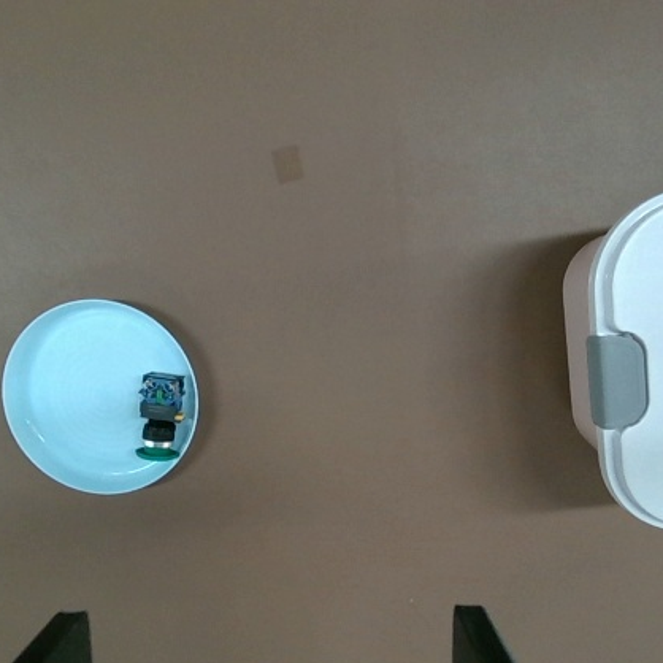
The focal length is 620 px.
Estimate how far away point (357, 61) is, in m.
0.524
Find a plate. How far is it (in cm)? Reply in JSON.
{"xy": [78, 364], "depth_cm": 58.0}
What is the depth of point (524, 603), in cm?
61.1
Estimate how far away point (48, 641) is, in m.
0.132
